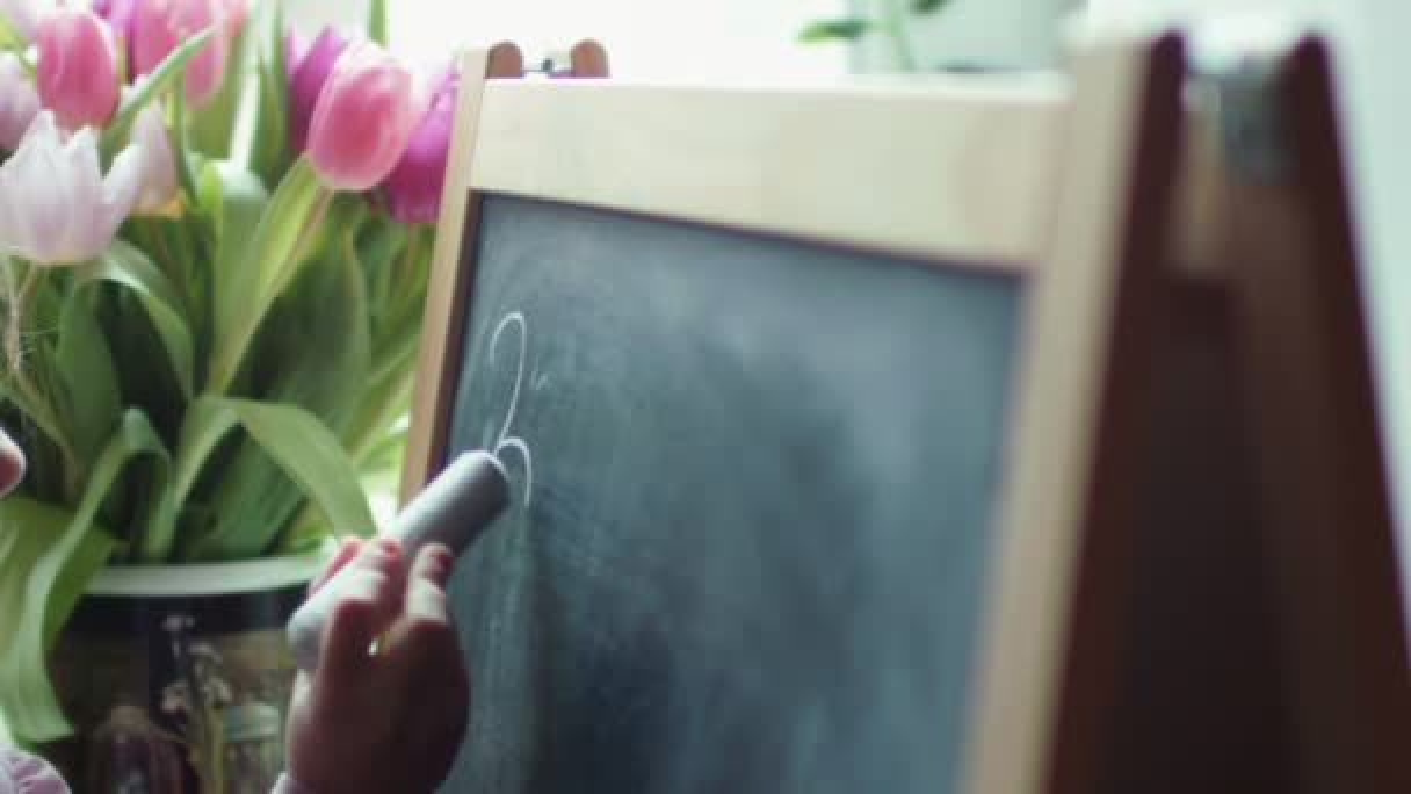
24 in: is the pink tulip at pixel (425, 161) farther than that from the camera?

yep

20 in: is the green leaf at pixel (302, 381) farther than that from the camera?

yep

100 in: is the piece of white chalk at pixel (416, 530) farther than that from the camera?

nope

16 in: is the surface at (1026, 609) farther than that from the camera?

yep

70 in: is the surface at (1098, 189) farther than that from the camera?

nope

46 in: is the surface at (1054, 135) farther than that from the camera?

nope

